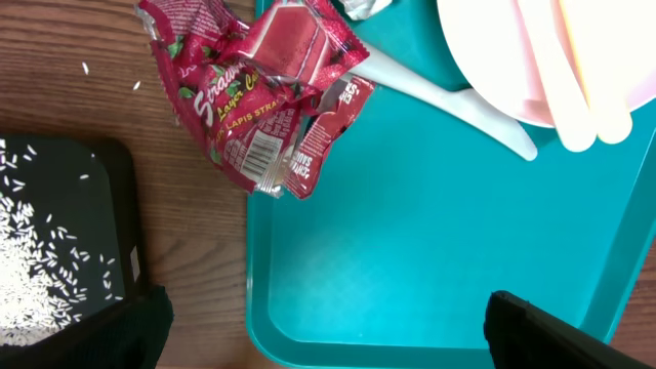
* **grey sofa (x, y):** no grey sofa visible
